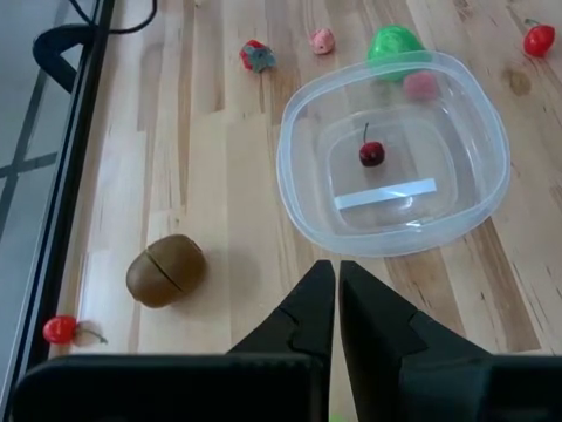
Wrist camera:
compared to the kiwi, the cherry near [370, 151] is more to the right in this shot.
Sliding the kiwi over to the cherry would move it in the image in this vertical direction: up.
